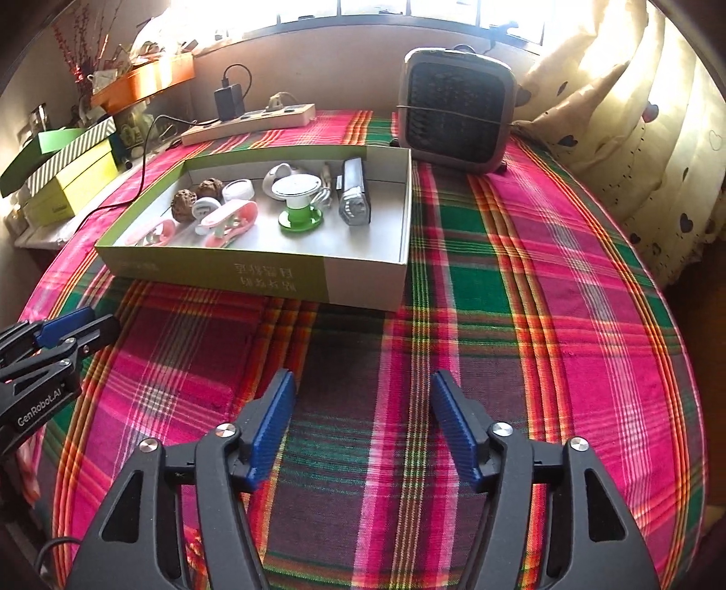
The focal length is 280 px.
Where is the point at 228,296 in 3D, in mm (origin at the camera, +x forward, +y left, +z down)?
(156, 80, -5)

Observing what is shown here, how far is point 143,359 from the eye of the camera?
0.13m

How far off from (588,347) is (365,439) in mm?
145

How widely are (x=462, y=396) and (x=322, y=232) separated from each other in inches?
5.60

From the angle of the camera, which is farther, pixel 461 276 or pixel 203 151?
pixel 203 151

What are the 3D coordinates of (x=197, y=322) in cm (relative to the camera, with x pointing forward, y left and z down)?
(14.4, 9.6, 1.1)

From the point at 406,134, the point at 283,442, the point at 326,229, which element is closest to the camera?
the point at 283,442

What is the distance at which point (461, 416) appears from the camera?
8.1cm

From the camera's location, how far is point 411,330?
5.57 inches

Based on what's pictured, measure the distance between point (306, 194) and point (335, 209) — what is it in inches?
1.65

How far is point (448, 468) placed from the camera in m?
0.10

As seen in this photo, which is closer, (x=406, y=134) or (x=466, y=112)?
(x=466, y=112)

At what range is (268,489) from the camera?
9.3cm

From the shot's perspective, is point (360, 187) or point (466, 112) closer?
point (360, 187)

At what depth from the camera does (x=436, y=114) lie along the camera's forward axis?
218 millimetres

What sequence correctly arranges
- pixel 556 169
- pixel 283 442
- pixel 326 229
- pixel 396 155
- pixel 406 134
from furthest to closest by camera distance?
pixel 556 169 > pixel 406 134 > pixel 396 155 > pixel 326 229 > pixel 283 442

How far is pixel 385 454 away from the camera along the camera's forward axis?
0.342 feet

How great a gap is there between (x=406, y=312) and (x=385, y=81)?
53.2 centimetres

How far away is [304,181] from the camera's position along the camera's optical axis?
176mm

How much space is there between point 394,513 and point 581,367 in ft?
0.42

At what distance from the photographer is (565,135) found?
341 millimetres

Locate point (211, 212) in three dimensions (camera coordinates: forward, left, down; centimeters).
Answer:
(18.8, 11.7, -7.3)

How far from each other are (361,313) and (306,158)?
162 mm
